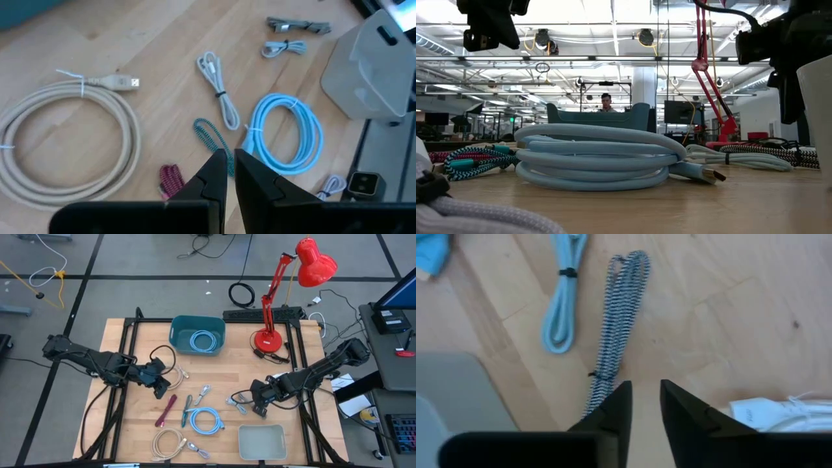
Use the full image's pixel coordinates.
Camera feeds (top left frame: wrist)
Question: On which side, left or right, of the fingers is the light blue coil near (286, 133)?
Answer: Right, no doubt.

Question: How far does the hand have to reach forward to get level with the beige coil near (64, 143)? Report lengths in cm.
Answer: Around 10.7 centimeters forward.

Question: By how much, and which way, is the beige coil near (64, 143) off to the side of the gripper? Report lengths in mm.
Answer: Approximately 168 millimeters left.

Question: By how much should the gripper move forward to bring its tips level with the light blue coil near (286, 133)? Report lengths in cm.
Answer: I'd say 23.4 centimeters.

